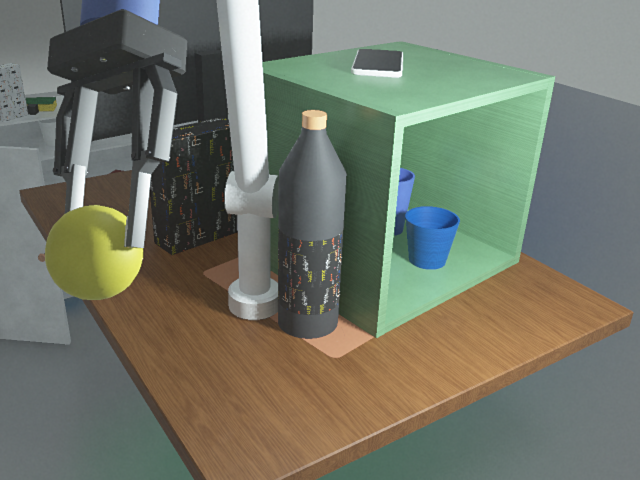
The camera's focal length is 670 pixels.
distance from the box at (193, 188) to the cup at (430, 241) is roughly 0.40 m
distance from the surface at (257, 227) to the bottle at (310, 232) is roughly 0.09 m
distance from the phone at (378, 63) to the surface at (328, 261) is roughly 0.33 m
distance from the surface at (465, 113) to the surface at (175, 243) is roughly 0.54 m
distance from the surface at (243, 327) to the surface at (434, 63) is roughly 0.51 m
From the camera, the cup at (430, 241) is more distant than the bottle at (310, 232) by 0.20 m.
